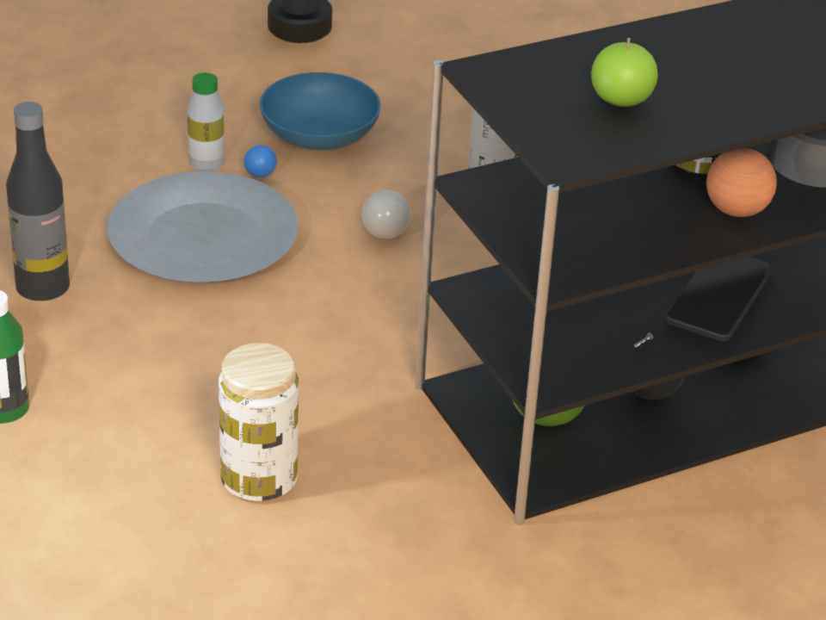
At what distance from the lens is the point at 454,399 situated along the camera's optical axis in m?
2.165

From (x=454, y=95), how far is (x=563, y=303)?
0.828 meters

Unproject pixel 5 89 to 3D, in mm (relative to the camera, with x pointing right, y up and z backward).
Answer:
(-519, 281, -2622)

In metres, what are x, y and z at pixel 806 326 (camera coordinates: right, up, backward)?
(0.397, -0.017, -2.076)

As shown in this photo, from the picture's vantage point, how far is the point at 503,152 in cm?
246.4

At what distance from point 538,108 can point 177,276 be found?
1.888ft

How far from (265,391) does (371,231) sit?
1.537 ft

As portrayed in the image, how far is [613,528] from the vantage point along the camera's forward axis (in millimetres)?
2031

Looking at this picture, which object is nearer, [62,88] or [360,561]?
[360,561]

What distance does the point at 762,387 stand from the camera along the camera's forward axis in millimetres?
2201

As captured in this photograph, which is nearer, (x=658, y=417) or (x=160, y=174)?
(x=658, y=417)

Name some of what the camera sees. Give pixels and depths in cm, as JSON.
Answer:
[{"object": "bottle", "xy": [206, 124], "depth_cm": 245.3}]

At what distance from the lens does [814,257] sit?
217.0cm

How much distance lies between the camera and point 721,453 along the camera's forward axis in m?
2.115

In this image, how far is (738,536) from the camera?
2.029 meters

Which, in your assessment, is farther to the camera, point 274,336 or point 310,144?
point 310,144

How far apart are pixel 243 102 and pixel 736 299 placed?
799 millimetres

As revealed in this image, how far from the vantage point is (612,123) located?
73.82 inches
